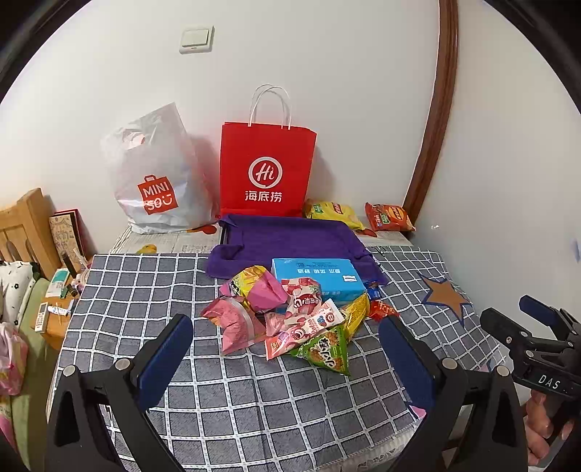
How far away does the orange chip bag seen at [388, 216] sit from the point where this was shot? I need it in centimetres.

71.9 centimetres.

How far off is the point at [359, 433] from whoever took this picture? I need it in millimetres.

It's roughly 208 millimetres from the lens.

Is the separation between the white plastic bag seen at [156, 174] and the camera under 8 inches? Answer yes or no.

No

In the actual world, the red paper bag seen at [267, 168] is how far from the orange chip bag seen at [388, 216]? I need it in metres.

0.457 metres

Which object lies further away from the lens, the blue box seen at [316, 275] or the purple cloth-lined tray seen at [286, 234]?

It's the purple cloth-lined tray.

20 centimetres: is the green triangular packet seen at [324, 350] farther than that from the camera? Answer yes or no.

Yes

